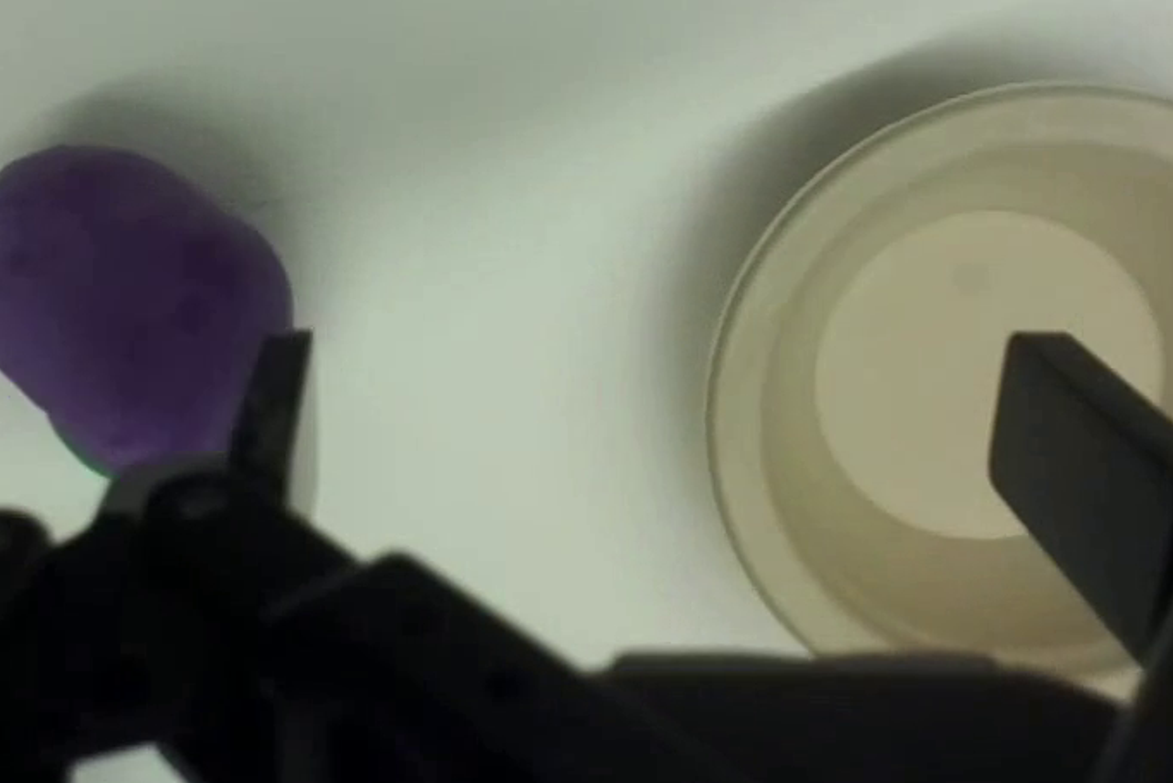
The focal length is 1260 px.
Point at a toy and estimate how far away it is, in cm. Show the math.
Position in the image: (121, 286)
Opposite edges: (41, 408), (200, 187)
Size in pixels = sqrt((200 - 41)^2 + (408 - 187)^2) = 272 px
Real size: about 6.2 cm
Depth = focal length * real size / size in pixels = 1260 * 6.2 / 272 = 28.7 cm
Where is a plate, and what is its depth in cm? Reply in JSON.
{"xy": [912, 374], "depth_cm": 33.1}
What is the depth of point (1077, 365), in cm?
14.3
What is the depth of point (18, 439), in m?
0.350
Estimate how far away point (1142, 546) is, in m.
0.128
